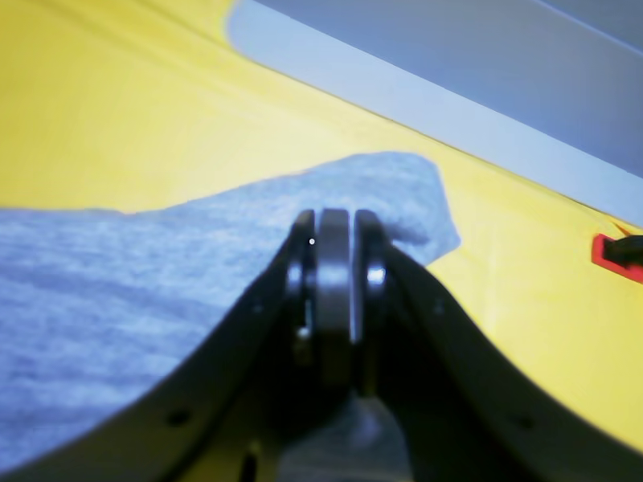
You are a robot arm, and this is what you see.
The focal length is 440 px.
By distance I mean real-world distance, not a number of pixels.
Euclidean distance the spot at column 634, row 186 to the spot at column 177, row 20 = 43cm.
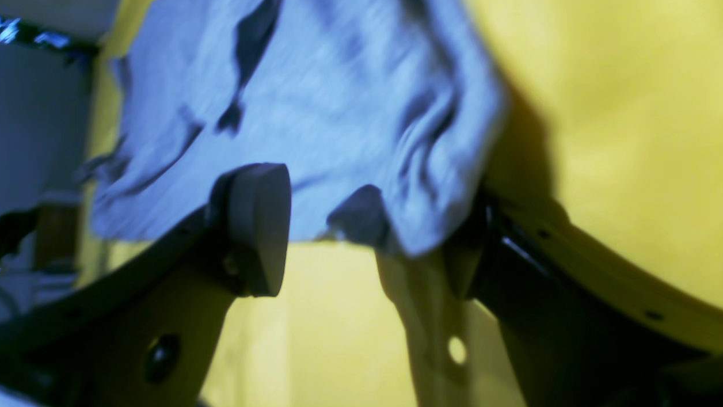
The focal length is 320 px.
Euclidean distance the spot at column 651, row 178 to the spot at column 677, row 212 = 1cm.
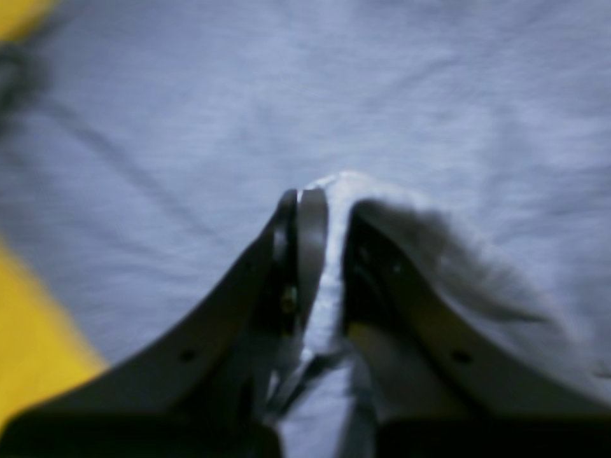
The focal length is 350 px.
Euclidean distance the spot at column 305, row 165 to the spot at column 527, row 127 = 14cm.
